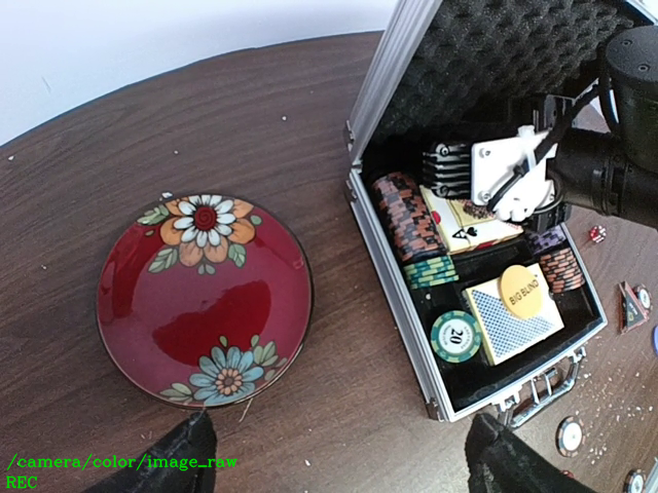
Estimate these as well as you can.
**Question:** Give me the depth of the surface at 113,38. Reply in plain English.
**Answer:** I'd say 25.6 cm.

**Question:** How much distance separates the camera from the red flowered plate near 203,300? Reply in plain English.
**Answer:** The depth is 23.3 cm.

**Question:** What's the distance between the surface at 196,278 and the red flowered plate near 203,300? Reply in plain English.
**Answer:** That's roughly 1.7 cm.

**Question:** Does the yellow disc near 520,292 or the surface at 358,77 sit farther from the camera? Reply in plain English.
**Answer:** The more distant is the surface at 358,77.

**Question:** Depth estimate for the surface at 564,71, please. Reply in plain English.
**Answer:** 21.4 cm, roughly.

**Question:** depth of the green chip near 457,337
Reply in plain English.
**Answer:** Its depth is about 24.7 cm.

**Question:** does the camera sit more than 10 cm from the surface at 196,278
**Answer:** Yes.

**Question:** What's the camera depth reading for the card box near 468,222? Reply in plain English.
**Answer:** The depth is 28.2 cm.

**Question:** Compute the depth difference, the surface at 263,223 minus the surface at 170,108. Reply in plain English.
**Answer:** My estimate is -4.9 cm.

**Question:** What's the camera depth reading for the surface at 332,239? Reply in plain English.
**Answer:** About 28.0 cm from the camera.

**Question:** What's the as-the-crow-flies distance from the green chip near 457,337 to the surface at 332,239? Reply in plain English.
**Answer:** ~12.5 cm

